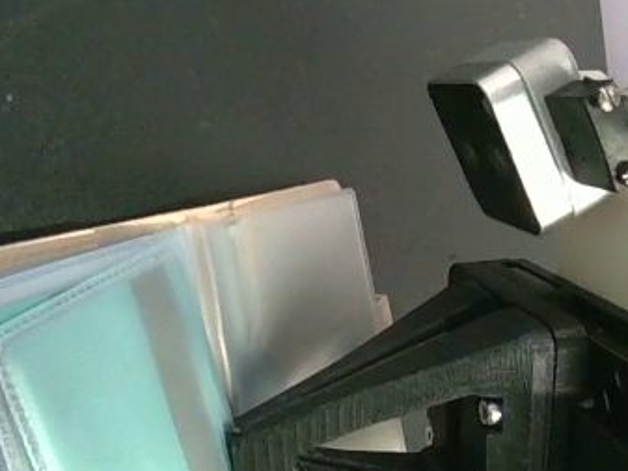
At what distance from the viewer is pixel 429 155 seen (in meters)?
0.314

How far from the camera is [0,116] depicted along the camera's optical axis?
149 mm

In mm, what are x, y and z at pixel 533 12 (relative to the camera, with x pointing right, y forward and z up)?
(141, 474, 142)

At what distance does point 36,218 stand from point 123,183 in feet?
0.083

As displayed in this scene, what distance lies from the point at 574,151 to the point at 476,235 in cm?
18.7

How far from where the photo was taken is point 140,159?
17.8 centimetres

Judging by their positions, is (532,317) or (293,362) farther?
(293,362)

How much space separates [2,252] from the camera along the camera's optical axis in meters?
0.143

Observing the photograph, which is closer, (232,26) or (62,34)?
(62,34)

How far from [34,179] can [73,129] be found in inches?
0.62

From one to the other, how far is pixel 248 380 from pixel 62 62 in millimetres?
85

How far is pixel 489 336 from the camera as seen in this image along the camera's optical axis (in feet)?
0.552

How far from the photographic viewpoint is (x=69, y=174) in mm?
160

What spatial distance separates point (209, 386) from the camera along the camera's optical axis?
17.3cm

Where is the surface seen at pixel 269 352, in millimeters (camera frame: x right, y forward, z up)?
(-12, 198, -32)

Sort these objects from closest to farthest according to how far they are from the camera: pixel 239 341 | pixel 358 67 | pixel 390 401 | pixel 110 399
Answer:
pixel 110 399 → pixel 390 401 → pixel 239 341 → pixel 358 67

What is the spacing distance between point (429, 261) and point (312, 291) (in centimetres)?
9.8

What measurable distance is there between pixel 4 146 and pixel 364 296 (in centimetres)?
12.9

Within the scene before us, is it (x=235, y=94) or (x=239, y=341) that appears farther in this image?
(x=235, y=94)

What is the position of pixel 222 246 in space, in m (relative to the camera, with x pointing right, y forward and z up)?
(-0.022, 0.185, -0.003)

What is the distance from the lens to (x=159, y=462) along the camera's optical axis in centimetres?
15.5

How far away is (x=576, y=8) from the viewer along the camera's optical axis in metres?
0.577

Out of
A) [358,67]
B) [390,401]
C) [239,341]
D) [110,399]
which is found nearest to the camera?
[110,399]
